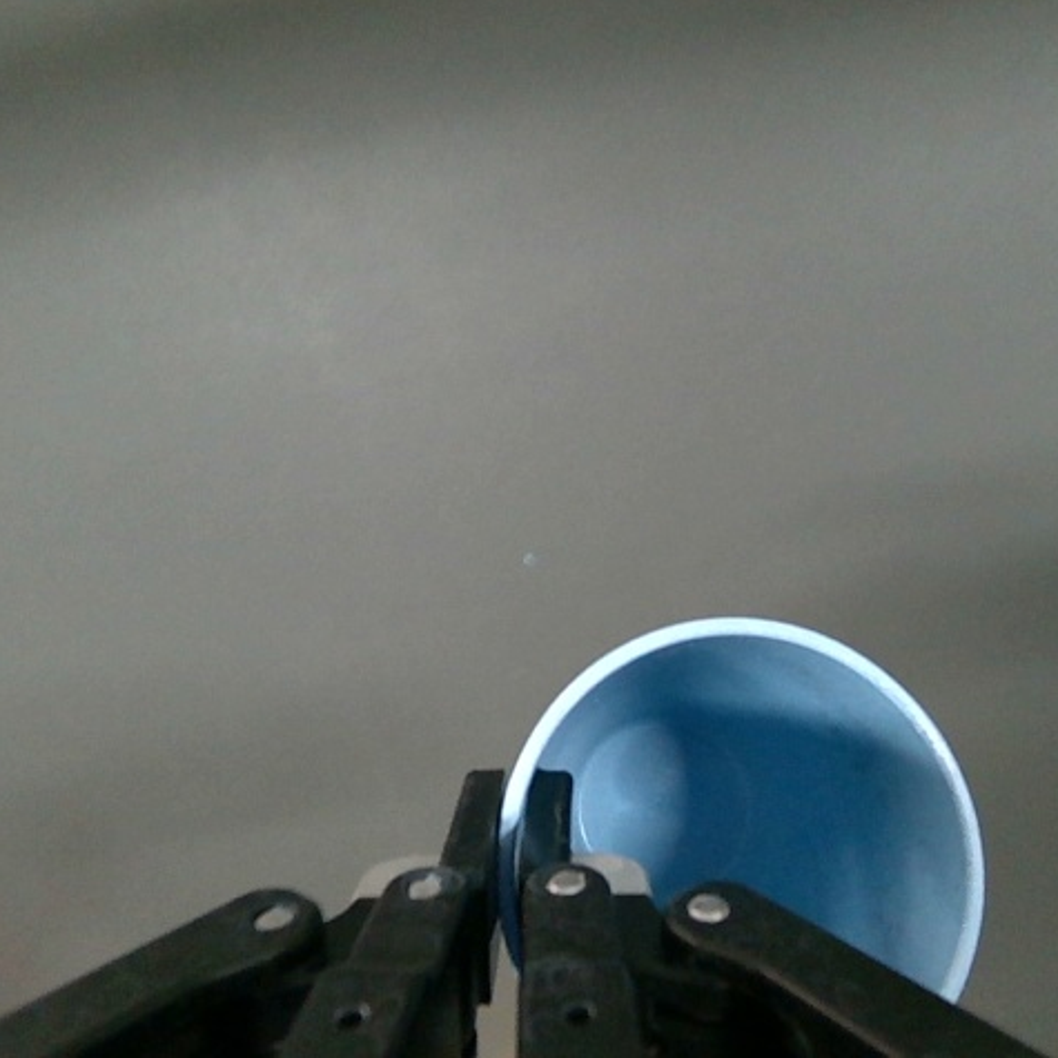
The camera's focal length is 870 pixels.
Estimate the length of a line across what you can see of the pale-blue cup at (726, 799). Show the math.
Actual size ≈ 8.2 cm
Opposite edges: (508, 781), (976, 820)
Apparent size = √((976 − 508)² + (820 − 781)²) = 470 px
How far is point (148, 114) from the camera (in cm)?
51.8
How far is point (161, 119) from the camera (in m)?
0.52
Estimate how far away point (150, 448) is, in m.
0.56
